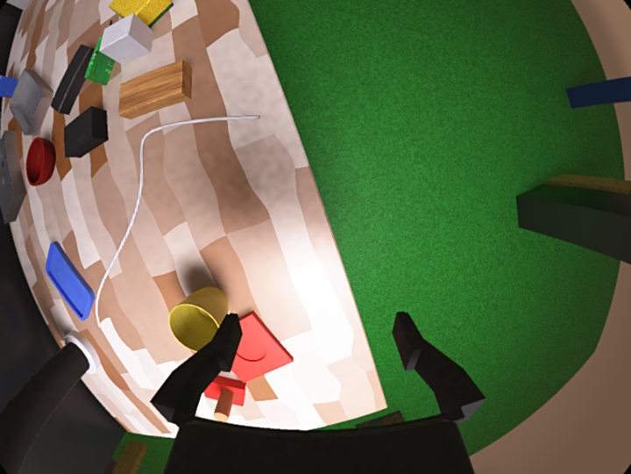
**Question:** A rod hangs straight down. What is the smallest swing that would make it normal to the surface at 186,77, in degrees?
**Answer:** 89

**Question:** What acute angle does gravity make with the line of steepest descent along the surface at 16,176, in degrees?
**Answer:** 1

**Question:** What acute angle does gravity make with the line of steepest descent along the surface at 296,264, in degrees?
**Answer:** 90

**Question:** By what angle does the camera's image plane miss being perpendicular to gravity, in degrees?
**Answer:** 13

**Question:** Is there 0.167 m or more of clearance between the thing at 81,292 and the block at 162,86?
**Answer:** Yes.

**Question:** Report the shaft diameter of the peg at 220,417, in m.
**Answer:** 0.021

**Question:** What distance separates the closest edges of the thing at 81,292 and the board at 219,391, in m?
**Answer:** 0.211

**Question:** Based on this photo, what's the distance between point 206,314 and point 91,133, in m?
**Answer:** 0.266

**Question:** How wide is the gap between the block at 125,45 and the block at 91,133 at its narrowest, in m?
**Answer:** 0.065

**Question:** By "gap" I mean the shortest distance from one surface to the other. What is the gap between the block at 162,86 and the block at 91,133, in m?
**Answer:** 0.043

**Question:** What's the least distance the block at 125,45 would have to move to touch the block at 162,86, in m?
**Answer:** 0.047

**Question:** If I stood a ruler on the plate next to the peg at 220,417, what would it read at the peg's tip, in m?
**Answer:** 0.046

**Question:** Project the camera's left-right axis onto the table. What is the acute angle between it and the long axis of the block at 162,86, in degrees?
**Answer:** 5

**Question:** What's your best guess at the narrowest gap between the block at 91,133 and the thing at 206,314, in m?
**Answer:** 0.223

